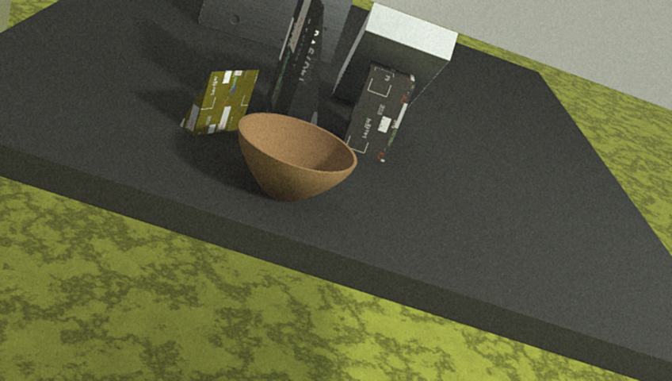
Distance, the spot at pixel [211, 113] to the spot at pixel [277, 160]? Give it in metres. 0.140
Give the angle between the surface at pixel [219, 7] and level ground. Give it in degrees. 90
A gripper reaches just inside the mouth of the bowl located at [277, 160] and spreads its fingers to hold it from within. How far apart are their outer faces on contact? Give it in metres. 0.102
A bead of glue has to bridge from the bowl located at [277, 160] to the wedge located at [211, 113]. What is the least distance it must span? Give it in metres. 0.053
